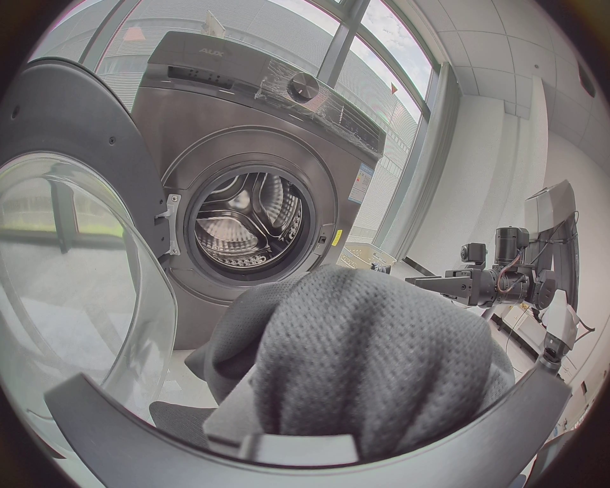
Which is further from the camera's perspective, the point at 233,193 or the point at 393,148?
the point at 393,148

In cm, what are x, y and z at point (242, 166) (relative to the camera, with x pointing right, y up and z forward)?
(-11.8, 14.7, 28.6)

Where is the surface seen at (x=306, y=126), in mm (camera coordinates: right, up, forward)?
(3, 239, 295)

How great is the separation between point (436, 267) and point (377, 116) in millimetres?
1975

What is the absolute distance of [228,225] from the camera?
606mm

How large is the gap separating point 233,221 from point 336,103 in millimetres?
521

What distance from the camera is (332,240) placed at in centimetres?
49.5

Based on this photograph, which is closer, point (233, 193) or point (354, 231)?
point (233, 193)

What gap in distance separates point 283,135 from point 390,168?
1735mm

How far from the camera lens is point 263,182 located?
0.59 meters

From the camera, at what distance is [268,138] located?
0.926 feet

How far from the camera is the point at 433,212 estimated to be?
188.0cm

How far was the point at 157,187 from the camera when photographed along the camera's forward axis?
0.18m

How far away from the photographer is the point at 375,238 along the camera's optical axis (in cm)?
202.4

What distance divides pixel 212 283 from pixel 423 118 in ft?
8.45

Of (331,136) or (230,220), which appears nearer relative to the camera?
(331,136)

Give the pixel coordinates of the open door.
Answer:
[69, 190]

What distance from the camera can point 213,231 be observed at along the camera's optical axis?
569 mm
